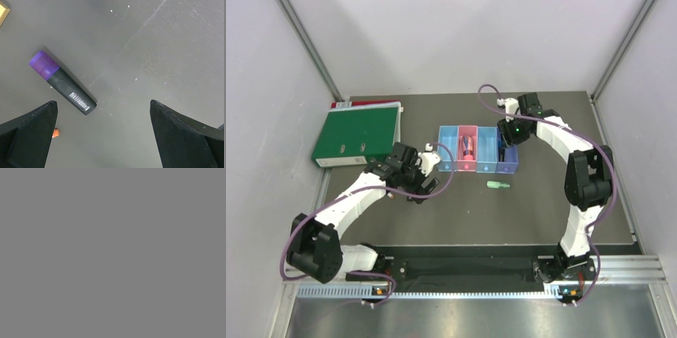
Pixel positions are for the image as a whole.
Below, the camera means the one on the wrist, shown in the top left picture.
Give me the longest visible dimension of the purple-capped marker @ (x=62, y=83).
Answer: Roughly 0.106m.
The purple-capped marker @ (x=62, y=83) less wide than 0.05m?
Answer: Yes.
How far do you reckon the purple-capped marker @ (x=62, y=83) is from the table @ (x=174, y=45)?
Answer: Roughly 0.152m.
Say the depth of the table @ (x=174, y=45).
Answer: Roughly 0.206m.
